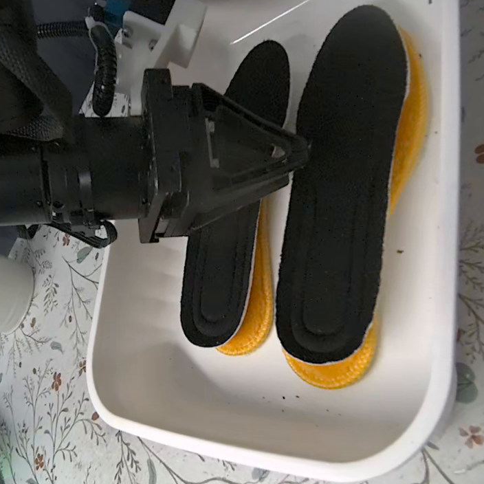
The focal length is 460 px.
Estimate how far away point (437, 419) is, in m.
0.180
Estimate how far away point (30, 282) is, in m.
0.582
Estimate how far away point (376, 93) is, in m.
0.291
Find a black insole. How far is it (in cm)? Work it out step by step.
Pixel: (352, 101)
Edge pixels: (314, 363), (366, 6)
Size in pixels = sqrt((366 - 314)**2 + (363 - 6)**2) = 361 px
True size ~ 23.1 cm
Depth = focal length * true size / size in pixels = 460 * 23.1 / 361 = 29.4 cm
